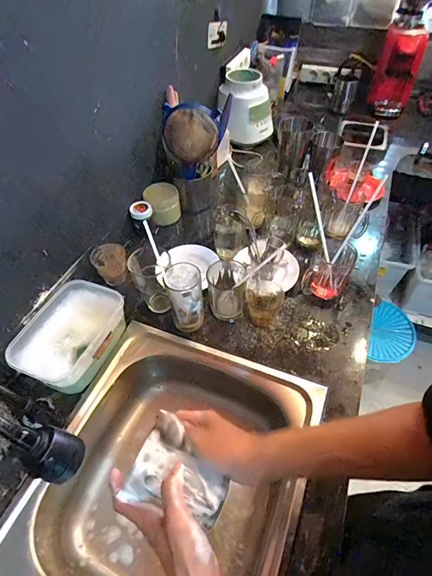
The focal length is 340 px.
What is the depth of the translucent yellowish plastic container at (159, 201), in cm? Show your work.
Edge pixels: (162, 182), (162, 226)
Real span ≈ 11.5 cm
Span in the image = 226 - 182 = 44 px
Distance from the camera = focal length × real span / span in the image = 340 × 11.5 / 44 = 88.9 cm
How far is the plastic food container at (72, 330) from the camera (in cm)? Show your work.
Edge pixels: (101, 285), (37, 380)
Real span ≈ 21.4 cm
Span in the image = √((101 - 37)² + (380 - 285)²) = 115 px
Distance from the camera = focal length × real span / span in the image = 340 × 21.4 / 115 = 63.3 cm
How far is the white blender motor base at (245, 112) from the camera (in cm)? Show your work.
Edge pixels: (245, 68), (245, 147)
Real span ≈ 25.3 cm
Span in the image = 147 - 68 = 79 px
Distance from the camera = focal length × real span / span in the image = 340 × 25.3 / 79 = 108.9 cm
